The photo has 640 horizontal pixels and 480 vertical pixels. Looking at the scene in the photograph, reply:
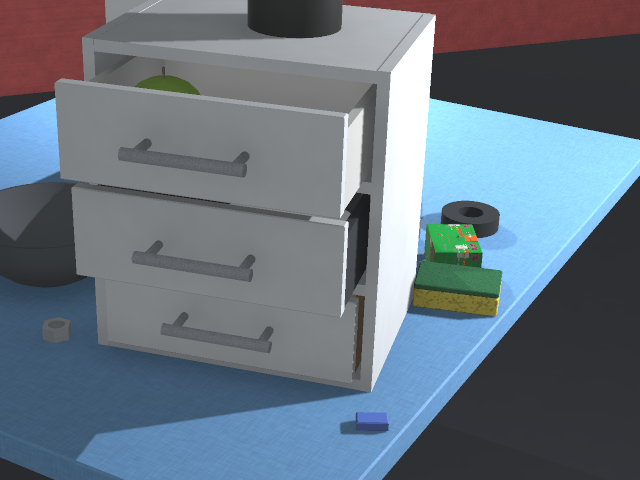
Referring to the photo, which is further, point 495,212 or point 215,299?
point 495,212

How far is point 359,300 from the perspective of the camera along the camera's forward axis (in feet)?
3.564

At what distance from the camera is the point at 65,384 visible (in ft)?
3.577

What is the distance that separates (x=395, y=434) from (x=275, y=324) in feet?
0.493

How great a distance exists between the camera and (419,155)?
46.12 inches

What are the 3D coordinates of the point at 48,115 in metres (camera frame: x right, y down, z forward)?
(-0.410, -0.188, 1.765)

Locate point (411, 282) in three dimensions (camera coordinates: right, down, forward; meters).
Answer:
(0.097, 0.045, 1.243)

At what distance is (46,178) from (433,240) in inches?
21.46

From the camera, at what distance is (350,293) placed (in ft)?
3.374

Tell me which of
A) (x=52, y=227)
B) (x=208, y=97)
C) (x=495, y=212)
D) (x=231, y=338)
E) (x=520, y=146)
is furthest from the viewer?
(x=520, y=146)

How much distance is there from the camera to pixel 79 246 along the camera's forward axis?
103.5cm

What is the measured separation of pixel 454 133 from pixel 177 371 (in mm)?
775

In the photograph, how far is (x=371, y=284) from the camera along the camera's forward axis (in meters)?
1.049

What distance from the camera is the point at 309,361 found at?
1.086 meters

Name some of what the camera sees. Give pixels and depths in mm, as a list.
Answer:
- block (371, 421): 1036 mm
- bowl (38, 227): 1344 mm

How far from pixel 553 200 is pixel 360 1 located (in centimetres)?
340.1

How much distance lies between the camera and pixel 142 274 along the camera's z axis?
40.51 inches

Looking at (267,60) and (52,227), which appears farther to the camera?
(52,227)
